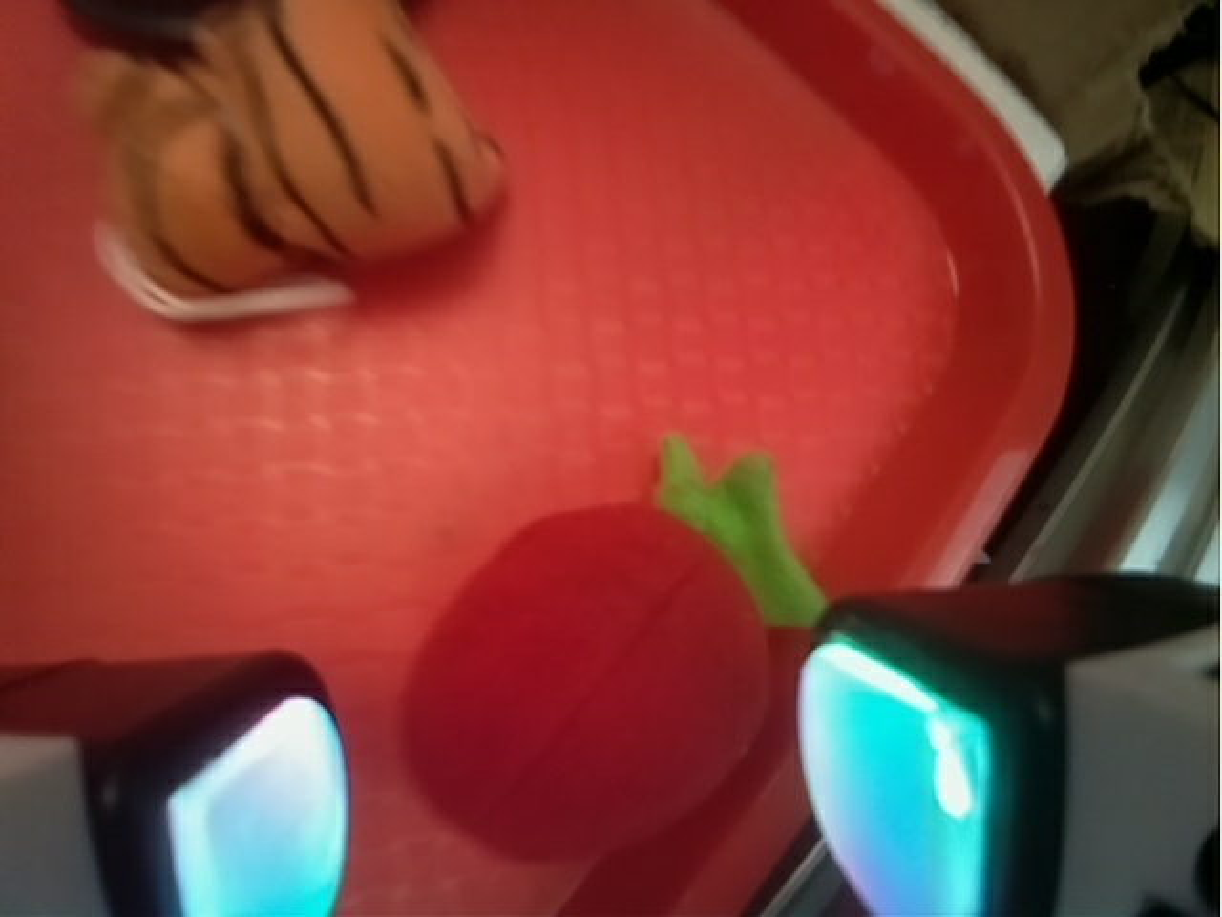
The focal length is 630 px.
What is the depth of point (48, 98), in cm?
10.7
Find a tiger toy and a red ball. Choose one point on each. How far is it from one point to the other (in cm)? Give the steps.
Tiger toy: at (287, 142), depth ≈ 8.1 cm
Red ball: at (590, 669), depth ≈ 7.4 cm
Offset in the image plane ≈ 7.9 cm
Depth offset = 8.1 - 7.4 = 0.7 cm
Distance = √(offset in the image plane² + depth offset²) = √(7.9² + 0.7²) = 7.9 cm
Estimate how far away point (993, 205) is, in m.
0.132
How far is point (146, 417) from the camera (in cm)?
10.5
